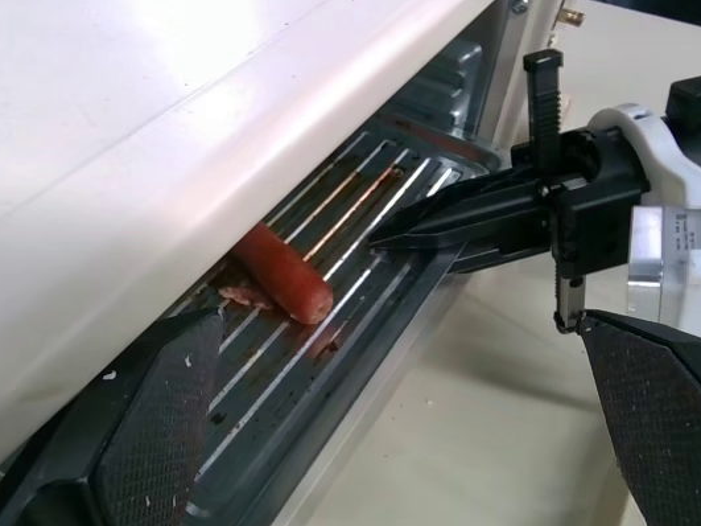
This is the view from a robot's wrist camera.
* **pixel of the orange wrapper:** not in the image
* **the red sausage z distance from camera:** 20.5 centimeters
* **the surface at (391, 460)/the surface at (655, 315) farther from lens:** the surface at (391, 460)
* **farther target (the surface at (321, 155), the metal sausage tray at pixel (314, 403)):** the metal sausage tray at pixel (314, 403)
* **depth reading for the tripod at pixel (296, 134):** no tripod in this image
